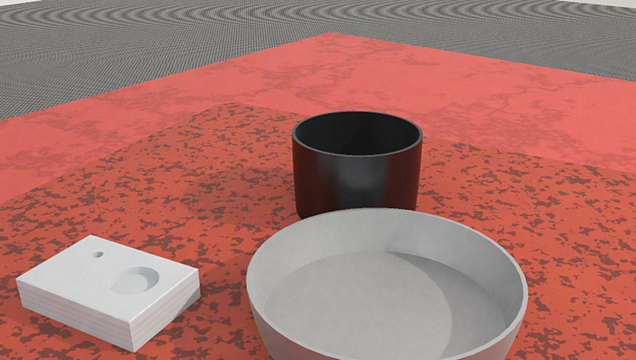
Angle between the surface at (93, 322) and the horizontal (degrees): 90°
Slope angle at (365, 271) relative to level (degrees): 0°
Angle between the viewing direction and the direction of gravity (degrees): 65°
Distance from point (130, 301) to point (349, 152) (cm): 16.9 cm
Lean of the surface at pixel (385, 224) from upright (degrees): 10°
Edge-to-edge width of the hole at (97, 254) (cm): 0.5 cm
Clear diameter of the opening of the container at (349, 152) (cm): 6.6 cm
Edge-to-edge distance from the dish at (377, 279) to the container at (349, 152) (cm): 1.1 cm
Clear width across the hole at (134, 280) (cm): 2.1 cm
